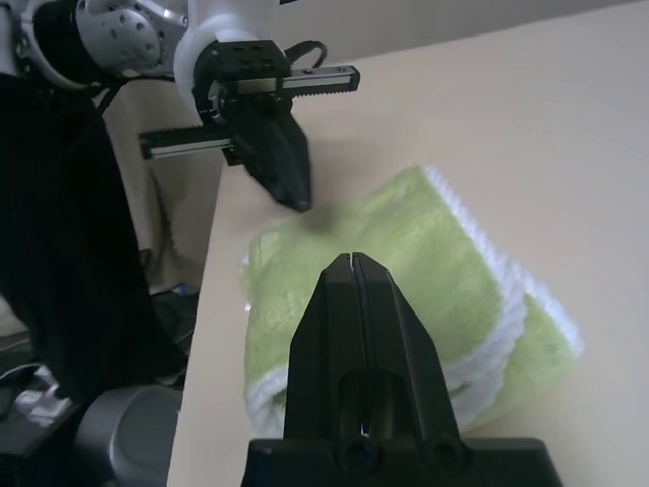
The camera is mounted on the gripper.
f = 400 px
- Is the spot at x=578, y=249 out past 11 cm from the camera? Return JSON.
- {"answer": true}
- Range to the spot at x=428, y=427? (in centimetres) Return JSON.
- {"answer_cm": 6.8}
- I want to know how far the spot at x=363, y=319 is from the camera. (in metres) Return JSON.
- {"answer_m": 0.089}
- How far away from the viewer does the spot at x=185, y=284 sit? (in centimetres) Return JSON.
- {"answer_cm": 126.5}
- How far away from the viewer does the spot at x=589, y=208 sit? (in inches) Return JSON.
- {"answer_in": 10.5}
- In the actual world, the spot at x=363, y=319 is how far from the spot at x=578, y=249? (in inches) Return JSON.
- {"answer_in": 8.4}
